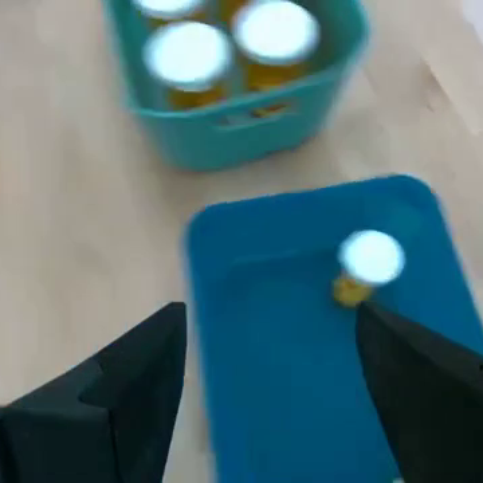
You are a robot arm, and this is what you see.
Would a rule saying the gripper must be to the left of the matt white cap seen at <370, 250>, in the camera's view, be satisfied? yes
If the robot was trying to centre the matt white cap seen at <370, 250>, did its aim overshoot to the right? no
